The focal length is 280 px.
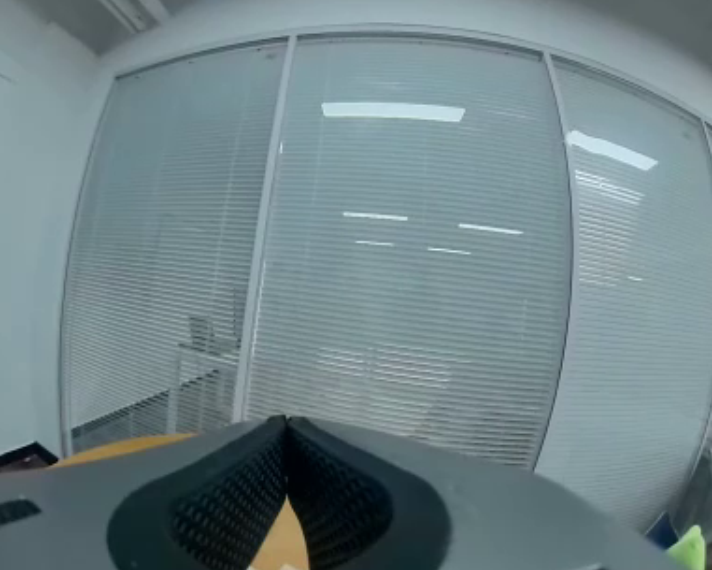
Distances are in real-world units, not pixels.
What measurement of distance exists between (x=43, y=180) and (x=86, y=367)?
1.198 metres

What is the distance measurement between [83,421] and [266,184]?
156.2 centimetres

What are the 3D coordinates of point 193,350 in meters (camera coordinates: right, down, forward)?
(-0.634, 0.273, 0.986)

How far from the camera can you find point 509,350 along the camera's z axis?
3.227ft

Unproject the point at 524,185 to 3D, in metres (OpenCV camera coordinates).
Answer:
(0.658, -0.363, 1.024)

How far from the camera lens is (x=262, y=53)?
1.050 m

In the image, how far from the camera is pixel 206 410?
0.973 metres

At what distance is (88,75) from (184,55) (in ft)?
3.051

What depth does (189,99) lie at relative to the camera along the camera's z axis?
1.053 metres

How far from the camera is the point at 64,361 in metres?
0.984

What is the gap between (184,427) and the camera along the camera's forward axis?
97.0cm

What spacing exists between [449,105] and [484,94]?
0.185m

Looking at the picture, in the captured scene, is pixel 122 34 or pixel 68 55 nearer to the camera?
pixel 68 55

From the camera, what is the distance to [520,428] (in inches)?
38.02

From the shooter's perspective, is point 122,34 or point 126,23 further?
point 122,34

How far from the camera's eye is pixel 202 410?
972mm

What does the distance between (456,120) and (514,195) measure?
0.363m

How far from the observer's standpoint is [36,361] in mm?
951

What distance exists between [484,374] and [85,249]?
6.203 feet

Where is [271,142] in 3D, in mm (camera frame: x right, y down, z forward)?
(-319, -578, 1021)
